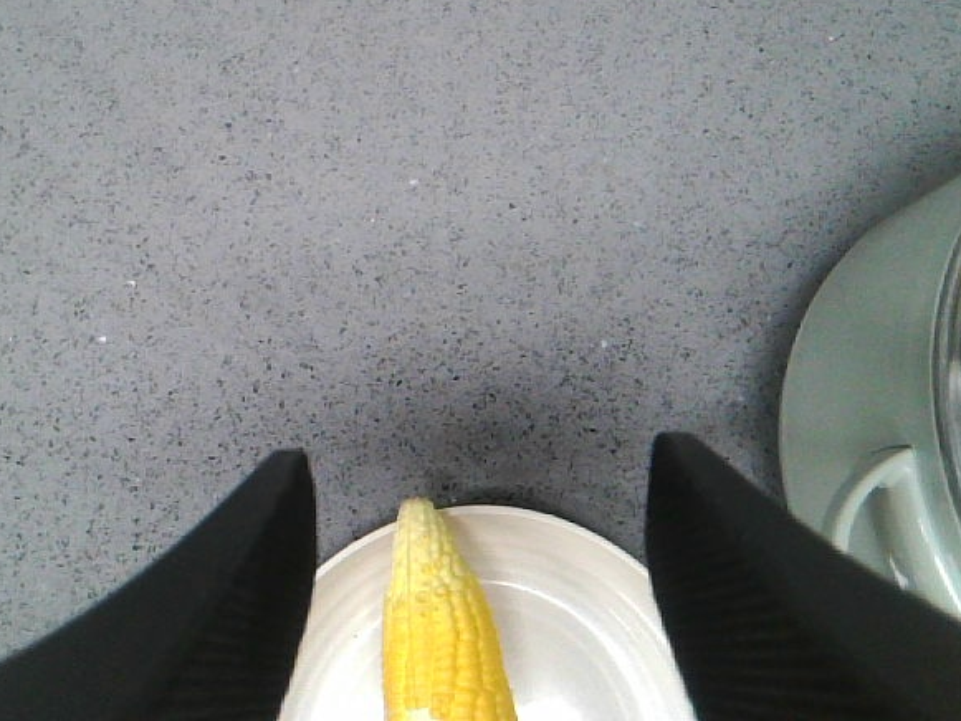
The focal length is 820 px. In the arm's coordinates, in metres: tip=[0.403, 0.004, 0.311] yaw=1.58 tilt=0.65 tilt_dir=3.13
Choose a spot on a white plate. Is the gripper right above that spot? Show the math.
White plate: pixel (583, 637)
Where the gripper would land: (457, 508)
Error right in the picture: about 0.052 m
Error up in the picture: about -0.048 m
Picture right, in the arm's axes = (cos(yaw), sin(yaw)) = (cos(1.58), sin(1.58)) = (-0.009, 1.000)
Picture up, in the arm's axes = (-sin(yaw), cos(yaw)) = (-1.000, -0.009)
Move = error right * picture right + error up * picture up = 0.052 * (-0.009, 1.000) + (-0.048) * (-1.000, -0.009) = (0.048, 0.052) m
New position = tip + move = (0.403, 0.004) + (0.048, 0.052) = (0.451, 0.056) m
Length of the move = sqrt(0.048^2 + 0.052^2) = 0.071 m
Lined up (within 0.02 m)? 0.071 >= 0.02, so no
